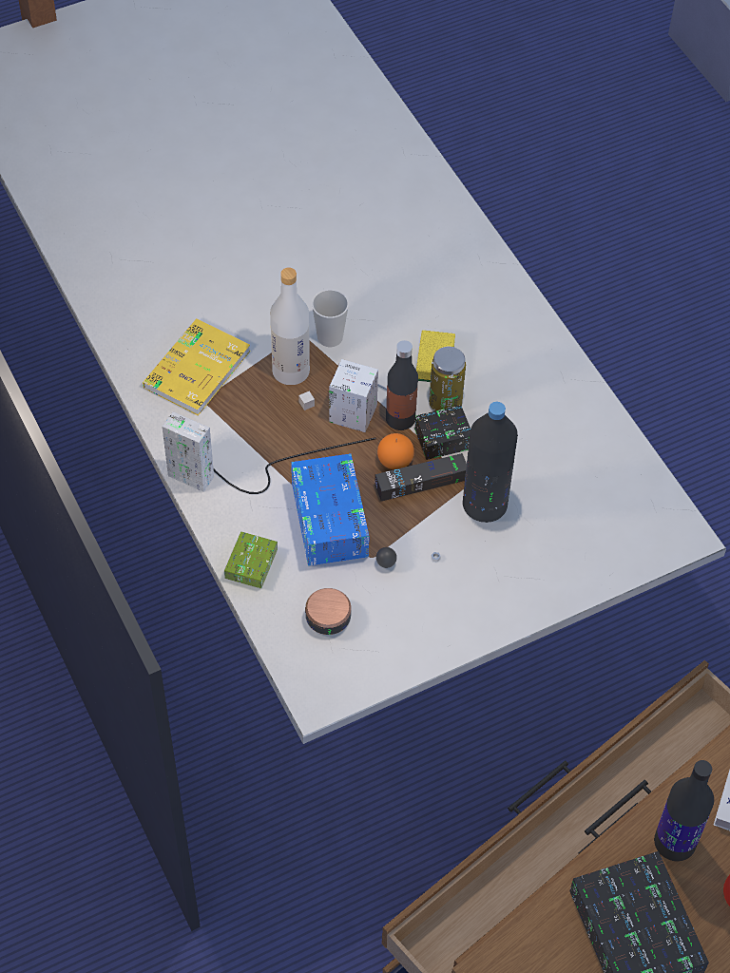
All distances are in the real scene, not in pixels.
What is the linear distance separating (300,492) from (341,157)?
3.132 feet

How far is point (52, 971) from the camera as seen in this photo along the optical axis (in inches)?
146.97

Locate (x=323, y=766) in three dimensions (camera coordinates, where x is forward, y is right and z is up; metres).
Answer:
(3.995, -0.088, -0.598)

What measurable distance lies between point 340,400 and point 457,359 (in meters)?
0.24

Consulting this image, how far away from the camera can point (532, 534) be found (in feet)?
11.80

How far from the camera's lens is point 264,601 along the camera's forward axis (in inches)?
137.90

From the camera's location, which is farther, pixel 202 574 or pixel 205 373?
pixel 202 574

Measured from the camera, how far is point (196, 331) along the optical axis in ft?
12.59

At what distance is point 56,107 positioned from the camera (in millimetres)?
4218

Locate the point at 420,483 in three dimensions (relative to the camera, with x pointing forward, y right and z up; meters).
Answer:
(3.622, 0.108, 0.006)

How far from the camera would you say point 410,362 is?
11.748 feet

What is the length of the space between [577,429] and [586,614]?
0.42m

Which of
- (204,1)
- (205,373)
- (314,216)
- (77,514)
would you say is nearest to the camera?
(77,514)

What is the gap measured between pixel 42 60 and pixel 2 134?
0.25 metres

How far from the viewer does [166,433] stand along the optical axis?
3533 millimetres

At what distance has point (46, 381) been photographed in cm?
456.0

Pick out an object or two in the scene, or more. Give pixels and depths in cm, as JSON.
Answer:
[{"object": "ball", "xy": [386, 557], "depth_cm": 351.9}, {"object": "jar", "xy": [447, 378], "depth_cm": 364.8}]

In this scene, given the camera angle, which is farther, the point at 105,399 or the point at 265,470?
the point at 105,399
